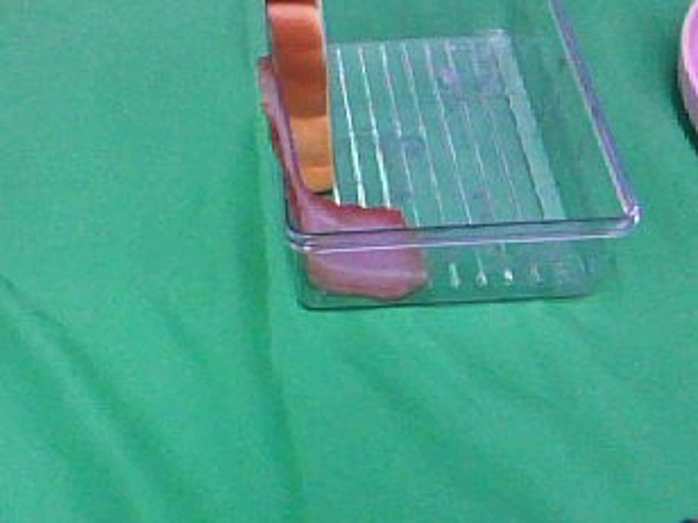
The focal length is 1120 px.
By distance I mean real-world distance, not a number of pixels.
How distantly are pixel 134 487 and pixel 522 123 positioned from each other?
0.844ft

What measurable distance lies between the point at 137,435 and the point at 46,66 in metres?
0.227

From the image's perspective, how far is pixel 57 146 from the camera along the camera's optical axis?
1.686ft

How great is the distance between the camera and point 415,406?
429 mm

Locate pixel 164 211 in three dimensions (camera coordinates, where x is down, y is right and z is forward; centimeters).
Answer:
(-2.2, -8.1, 49.0)

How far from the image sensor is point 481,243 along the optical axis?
0.433m

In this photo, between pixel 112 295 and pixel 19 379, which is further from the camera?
pixel 112 295

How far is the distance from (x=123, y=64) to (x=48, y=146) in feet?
0.219

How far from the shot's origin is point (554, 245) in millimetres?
442

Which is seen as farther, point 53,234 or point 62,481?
point 53,234

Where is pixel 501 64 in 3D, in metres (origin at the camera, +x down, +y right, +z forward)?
(-0.096, 0.074, 0.567)

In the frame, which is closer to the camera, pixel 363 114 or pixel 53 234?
pixel 53 234

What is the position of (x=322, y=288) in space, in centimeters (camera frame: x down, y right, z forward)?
(1.1, -1.1, 45.4)

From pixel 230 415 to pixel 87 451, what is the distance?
5.6cm

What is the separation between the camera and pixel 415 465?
1.352 feet

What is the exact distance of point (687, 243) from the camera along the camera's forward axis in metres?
0.493

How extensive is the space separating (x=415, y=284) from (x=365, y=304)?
0.022m

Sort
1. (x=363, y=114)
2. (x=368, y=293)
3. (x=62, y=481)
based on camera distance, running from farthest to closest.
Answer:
(x=363, y=114) → (x=368, y=293) → (x=62, y=481)

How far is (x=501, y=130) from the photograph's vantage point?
0.535 metres

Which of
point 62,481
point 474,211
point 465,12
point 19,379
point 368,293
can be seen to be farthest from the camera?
point 465,12

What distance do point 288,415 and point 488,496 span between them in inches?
3.08

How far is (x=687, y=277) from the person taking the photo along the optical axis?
481mm

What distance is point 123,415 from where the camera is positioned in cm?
41.7
